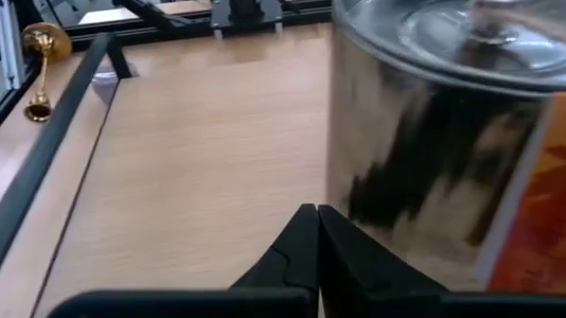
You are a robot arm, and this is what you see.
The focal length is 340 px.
3D dist the spot at pixel x=228, y=51 to the spot at pixel x=190, y=117: 400 millimetres.
camera range to the spot at pixel x=228, y=51: 565 millimetres.
the spot at pixel x=110, y=179 z distance from camera: 165 millimetres.
estimated depth of the spot at pixel x=190, y=117: 197 millimetres.
farther target (the spot at pixel x=53, y=99, the spot at pixel x=281, y=282): The spot at pixel x=53, y=99.
the spot at pixel x=270, y=223 z distance from camera: 141 millimetres.
distance from camera to the spot at pixel x=306, y=5: 638 millimetres.
